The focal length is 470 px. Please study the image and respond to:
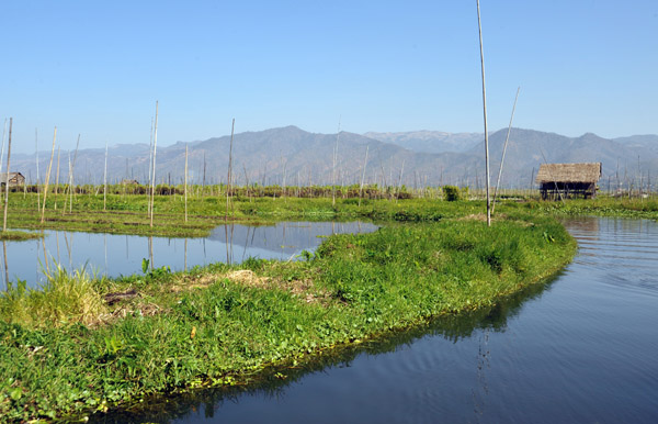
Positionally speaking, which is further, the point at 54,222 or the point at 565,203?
the point at 565,203

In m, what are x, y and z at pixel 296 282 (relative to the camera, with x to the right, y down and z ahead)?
(-0.88, 1.93, 12.93)

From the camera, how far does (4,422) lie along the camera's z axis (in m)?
6.57

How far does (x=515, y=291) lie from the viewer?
17.3 m

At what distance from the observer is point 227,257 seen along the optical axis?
2297cm

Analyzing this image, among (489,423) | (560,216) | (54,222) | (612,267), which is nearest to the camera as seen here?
(489,423)

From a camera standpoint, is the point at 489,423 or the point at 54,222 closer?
the point at 489,423

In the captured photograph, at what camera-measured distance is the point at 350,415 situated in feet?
25.5

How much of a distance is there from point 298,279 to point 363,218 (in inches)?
1575

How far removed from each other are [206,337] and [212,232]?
93.2 feet

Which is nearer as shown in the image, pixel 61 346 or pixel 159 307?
pixel 61 346

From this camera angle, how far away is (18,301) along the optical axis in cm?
938

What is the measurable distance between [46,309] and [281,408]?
5105 mm

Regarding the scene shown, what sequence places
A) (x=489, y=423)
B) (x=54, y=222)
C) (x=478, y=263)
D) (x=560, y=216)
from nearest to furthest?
1. (x=489, y=423)
2. (x=478, y=263)
3. (x=54, y=222)
4. (x=560, y=216)

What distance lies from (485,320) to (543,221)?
810 inches

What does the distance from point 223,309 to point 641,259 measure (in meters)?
22.6

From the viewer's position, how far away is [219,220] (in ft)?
151

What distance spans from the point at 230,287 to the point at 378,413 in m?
4.93

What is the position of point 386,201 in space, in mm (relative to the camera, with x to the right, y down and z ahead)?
(7789, -1409, 64250)

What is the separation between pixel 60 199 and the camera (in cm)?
5966

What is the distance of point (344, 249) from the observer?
1805 cm

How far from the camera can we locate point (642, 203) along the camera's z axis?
59.6 m

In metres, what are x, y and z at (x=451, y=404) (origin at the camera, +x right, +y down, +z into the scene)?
(2.11, 3.33, 8.21)
